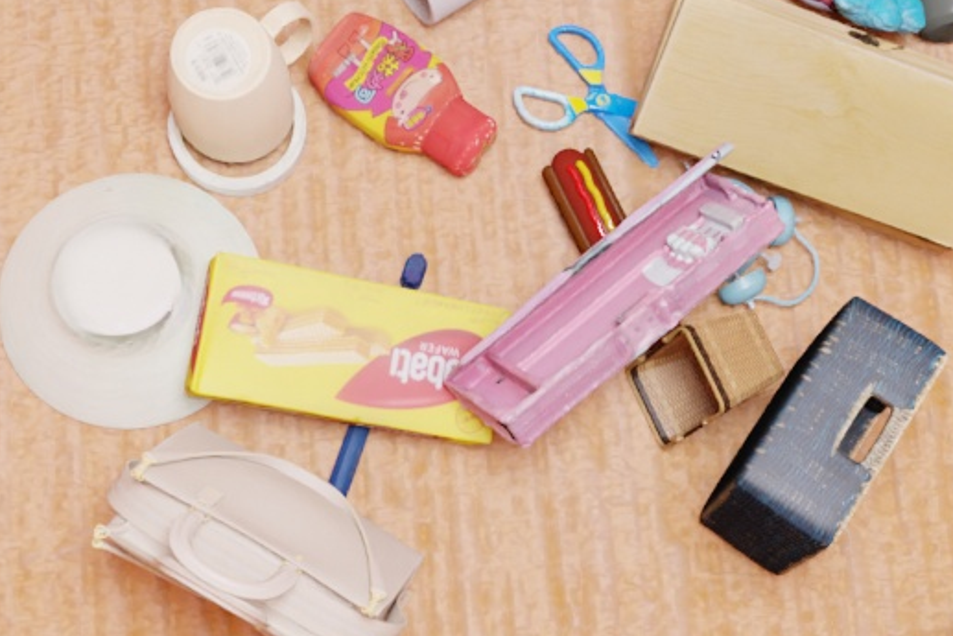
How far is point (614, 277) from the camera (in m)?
1.047
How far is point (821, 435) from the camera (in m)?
1.045
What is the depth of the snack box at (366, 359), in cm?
110.7
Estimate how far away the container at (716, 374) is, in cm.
112.8
